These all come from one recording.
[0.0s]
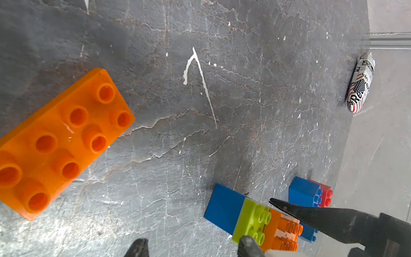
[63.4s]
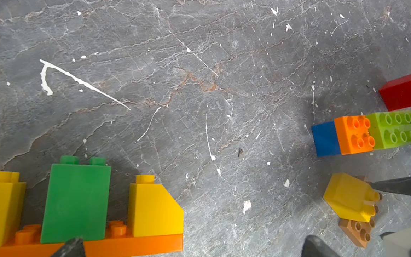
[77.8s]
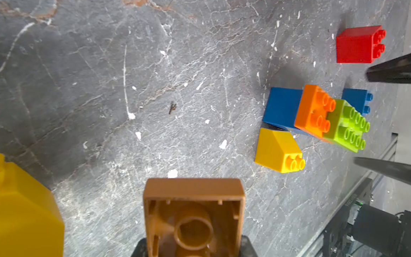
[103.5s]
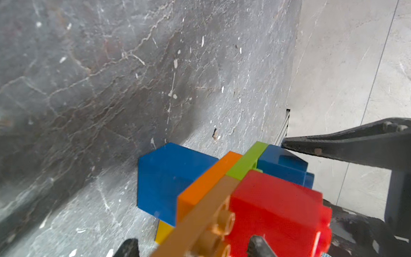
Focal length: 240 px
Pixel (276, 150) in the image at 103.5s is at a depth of 17 centimetres.
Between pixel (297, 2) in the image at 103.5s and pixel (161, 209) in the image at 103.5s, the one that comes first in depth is pixel (161, 209) in the image at 103.5s.
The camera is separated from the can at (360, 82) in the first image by 60 centimetres.
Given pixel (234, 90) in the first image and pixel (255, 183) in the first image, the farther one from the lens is pixel (255, 183) in the first image.
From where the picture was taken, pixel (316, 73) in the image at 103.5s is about 62 centimetres away.
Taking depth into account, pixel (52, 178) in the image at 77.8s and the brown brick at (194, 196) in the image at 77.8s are 8 centimetres apart.
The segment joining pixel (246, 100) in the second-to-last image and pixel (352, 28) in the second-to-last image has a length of 20 centimetres.
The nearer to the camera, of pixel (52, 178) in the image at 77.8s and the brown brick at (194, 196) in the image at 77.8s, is the brown brick at (194, 196) in the image at 77.8s.
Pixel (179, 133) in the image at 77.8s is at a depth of 16 centimetres.
